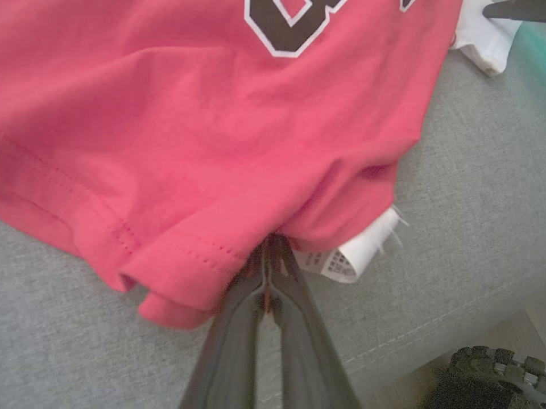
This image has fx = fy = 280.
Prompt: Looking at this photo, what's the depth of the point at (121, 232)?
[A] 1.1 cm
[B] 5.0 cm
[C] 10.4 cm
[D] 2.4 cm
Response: C

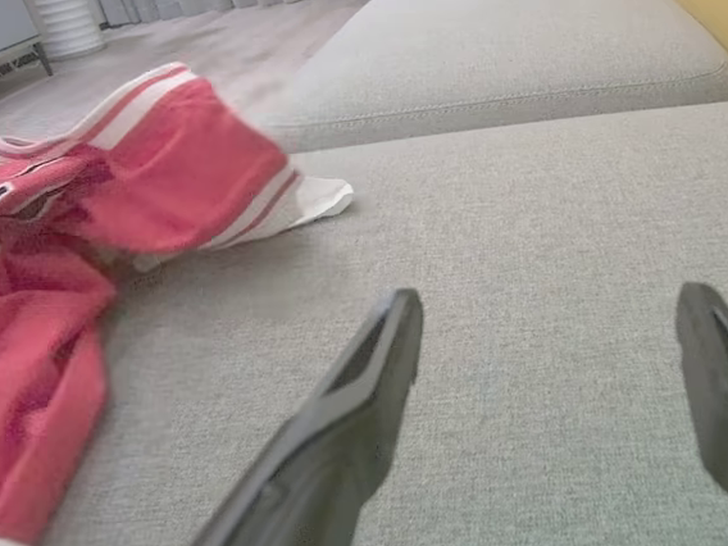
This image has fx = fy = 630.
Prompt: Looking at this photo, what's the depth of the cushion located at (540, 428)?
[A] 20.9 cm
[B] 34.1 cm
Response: A

